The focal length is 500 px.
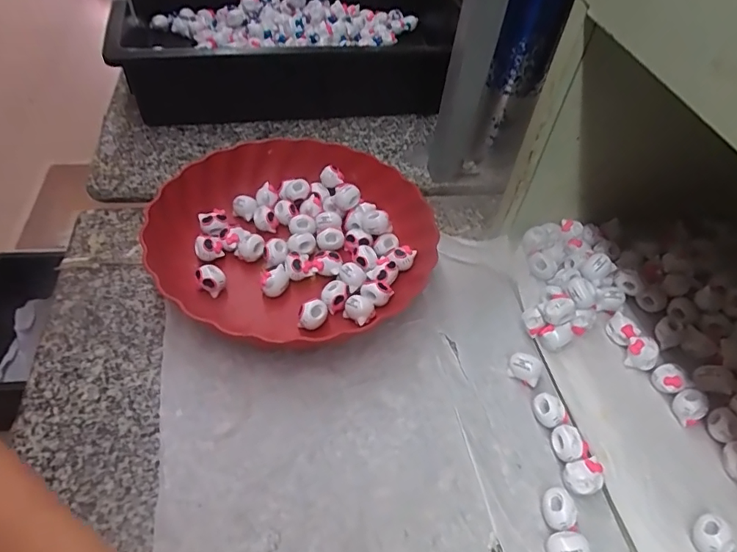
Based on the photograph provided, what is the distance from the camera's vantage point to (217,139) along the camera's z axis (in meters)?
0.59

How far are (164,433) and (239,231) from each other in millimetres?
189

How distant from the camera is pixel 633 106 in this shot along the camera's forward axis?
1.393ft

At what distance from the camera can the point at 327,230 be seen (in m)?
0.47

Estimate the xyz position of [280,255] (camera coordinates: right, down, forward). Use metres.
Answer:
(-0.079, -0.019, 0.451)

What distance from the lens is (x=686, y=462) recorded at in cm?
35.8

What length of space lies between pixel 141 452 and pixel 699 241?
0.52m

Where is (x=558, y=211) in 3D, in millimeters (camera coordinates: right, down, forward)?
(182, -61, 481)

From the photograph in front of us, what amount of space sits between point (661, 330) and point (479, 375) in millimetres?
159

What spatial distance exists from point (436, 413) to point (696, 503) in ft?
0.59

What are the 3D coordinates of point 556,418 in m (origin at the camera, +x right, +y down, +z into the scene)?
(0.138, 0.105, 0.371)

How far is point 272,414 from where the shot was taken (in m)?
0.37

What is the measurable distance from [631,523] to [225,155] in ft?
1.49

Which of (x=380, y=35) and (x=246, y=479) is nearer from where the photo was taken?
(x=246, y=479)

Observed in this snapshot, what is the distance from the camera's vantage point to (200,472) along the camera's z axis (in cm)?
33.6

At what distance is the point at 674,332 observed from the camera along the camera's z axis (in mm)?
415

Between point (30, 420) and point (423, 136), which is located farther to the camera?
point (423, 136)

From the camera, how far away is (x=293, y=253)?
0.45m

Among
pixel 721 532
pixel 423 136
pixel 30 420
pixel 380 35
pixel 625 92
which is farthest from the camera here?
pixel 380 35

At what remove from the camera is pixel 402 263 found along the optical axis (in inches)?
17.92

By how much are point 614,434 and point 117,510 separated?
0.34 meters

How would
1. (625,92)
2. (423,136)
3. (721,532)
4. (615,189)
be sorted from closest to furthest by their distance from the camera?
(721,532), (625,92), (615,189), (423,136)

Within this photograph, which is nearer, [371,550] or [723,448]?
[371,550]
